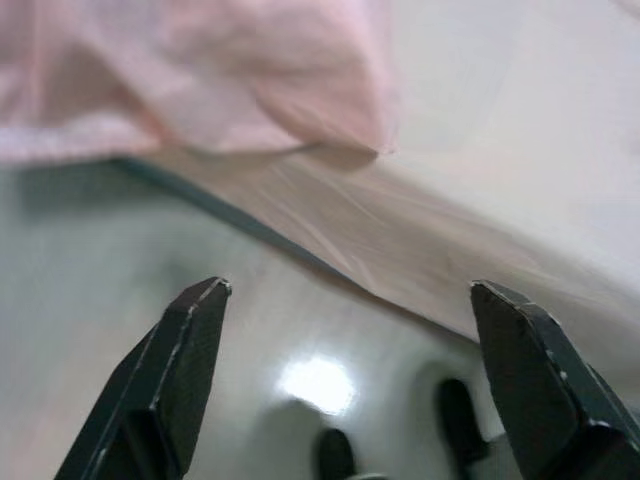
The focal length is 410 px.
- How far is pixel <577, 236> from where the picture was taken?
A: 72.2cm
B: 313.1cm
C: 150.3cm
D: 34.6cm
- D
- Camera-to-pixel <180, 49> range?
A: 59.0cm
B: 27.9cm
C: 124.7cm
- B
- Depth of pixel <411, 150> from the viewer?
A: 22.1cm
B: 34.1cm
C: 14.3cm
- B
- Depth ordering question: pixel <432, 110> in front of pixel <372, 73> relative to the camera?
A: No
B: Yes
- A
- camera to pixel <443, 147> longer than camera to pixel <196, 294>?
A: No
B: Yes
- B
